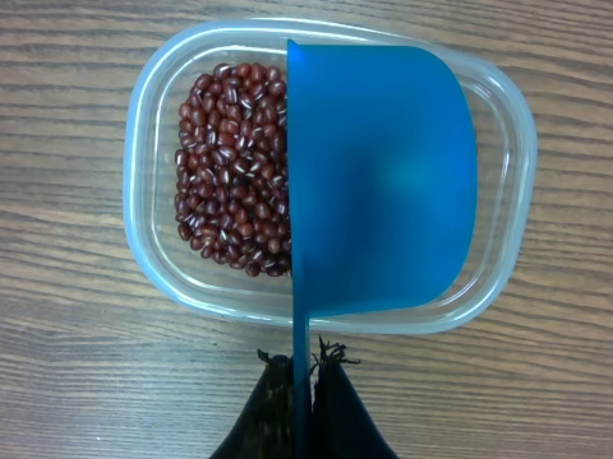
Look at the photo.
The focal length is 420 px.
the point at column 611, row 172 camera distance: 9.3 inches
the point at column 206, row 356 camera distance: 9.9 inches
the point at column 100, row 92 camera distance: 8.6 inches
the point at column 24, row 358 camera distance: 9.7 inches
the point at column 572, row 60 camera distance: 8.8 inches
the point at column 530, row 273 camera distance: 9.7 inches
